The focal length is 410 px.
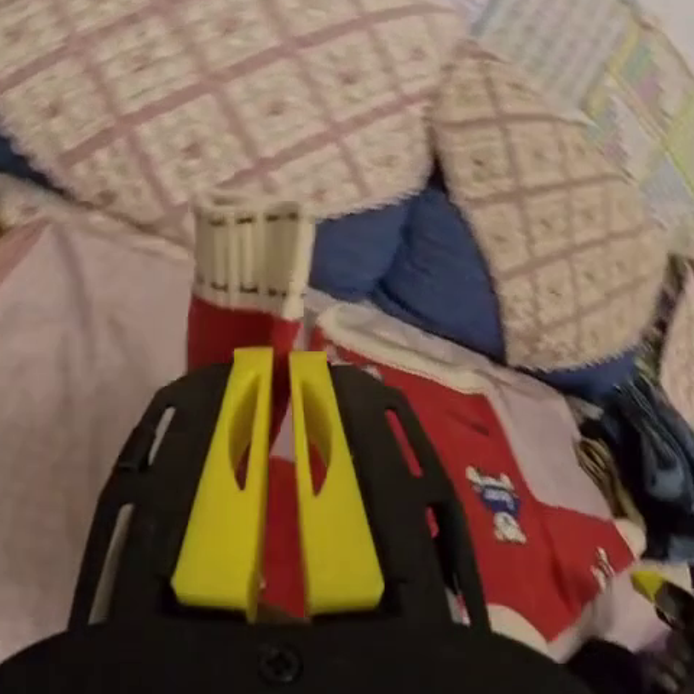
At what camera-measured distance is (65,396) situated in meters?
0.345

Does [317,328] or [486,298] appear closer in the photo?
[317,328]

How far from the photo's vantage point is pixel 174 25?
1.741ft

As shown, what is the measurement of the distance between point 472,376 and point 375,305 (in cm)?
27.7

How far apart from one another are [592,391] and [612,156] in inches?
34.73

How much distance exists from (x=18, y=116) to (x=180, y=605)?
78.2 centimetres

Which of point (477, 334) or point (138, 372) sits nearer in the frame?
point (138, 372)

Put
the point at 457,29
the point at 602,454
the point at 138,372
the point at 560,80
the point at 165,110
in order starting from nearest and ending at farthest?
the point at 138,372 → the point at 165,110 → the point at 457,29 → the point at 602,454 → the point at 560,80

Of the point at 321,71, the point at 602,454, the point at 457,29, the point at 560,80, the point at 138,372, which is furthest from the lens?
the point at 560,80

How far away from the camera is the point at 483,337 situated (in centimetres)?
101.1

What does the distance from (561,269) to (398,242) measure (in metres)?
0.468

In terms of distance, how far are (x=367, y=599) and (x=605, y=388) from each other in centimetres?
144.1

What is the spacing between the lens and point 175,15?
526mm

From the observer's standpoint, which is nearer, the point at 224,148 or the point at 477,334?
the point at 224,148

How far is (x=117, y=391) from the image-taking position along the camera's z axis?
0.391 m

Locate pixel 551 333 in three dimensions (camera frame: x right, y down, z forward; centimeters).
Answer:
(55.7, -3.7, 104.3)

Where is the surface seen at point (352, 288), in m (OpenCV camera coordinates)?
(0.012, -0.127, 0.880)

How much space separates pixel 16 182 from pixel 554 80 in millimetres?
1578

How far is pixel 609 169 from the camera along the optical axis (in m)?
1.005

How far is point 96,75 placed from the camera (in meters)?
0.504

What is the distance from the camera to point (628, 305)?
117.7cm

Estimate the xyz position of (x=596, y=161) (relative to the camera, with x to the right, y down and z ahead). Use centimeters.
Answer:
(71.4, -50.9, 97.0)

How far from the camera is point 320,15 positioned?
2.030 feet
